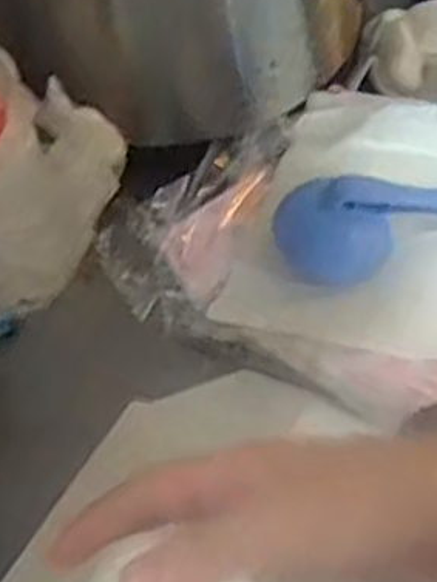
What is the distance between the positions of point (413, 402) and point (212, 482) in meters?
0.356

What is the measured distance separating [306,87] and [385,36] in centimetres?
13.0

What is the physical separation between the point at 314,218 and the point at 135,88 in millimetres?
211

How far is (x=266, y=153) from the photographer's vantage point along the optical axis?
2.885ft

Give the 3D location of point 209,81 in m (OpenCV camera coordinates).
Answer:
(-0.008, -0.177, 0.846)

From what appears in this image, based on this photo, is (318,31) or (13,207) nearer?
(13,207)

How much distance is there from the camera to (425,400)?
716mm

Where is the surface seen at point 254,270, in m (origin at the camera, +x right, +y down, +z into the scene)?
(0.029, -0.017, 0.839)

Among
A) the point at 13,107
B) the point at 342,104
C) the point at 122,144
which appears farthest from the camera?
the point at 342,104

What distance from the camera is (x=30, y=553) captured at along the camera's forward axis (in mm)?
723

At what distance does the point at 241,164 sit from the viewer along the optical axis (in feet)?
2.931

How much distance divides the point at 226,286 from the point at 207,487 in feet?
1.425

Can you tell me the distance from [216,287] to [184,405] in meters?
0.104

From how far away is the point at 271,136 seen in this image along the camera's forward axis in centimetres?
86.7

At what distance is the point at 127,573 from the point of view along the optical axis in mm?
356

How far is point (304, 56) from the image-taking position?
2.851 ft

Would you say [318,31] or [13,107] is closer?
[13,107]

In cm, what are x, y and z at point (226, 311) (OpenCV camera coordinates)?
(0.6, 1.6, 80.6)

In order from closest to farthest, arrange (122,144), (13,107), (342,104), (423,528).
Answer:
(423,528) → (13,107) → (122,144) → (342,104)

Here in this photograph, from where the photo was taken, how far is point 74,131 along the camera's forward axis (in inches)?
30.34

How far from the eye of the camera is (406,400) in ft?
2.385

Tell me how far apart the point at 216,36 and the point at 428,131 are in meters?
0.206

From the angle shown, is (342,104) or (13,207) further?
(342,104)
